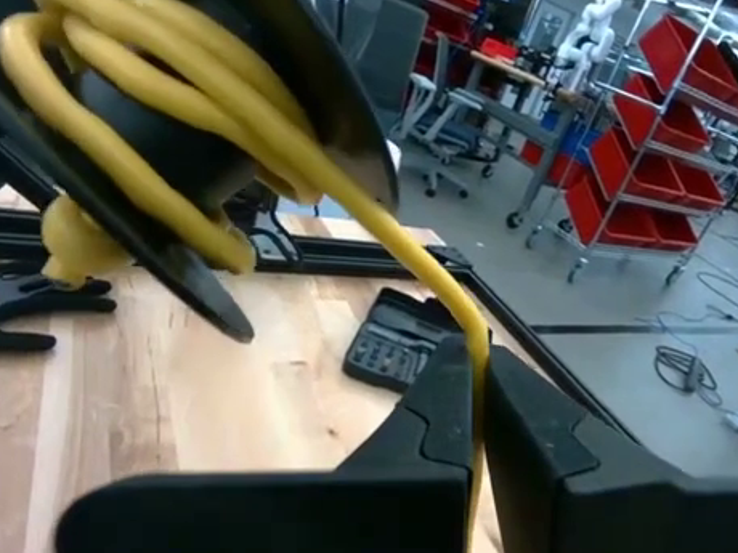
Input: Given the spot at pixel (218, 468) and the spot at pixel (544, 230), return the one farther from the camera. Return JSON.
Output: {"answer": "spot at pixel (544, 230)"}
Input: In this image, which is closer: the spot at pixel (259, 393) or the spot at pixel (705, 15)? Return JSON.
Output: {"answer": "spot at pixel (259, 393)"}
Input: Say the depth of the spot at pixel (565, 289). Give it in m. Return JSON.
Output: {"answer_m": 2.91}
Input: the depth at the spot at pixel (570, 334)? Give it in m. Return JSON.
Output: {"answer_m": 2.46}
Input: what is distance between the spot at pixel (259, 393) and the spot at pixel (565, 289)
Give it in m. Return JSON.
Output: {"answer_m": 2.73}
Input: Where along the depth axis is the spot at pixel (84, 329), counting from the camera? Give it in m. Return JSON.
Output: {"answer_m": 0.50}
Input: How long would a straight line from the spot at pixel (218, 468) to the spot at pixel (544, 230) be? Give it in m. Return JSON.
Output: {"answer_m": 3.35}
Input: Tell me the distance between the spot at pixel (705, 15) and the spot at pixel (84, 329). Give it in m. Return JSON.
Output: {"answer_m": 3.25}
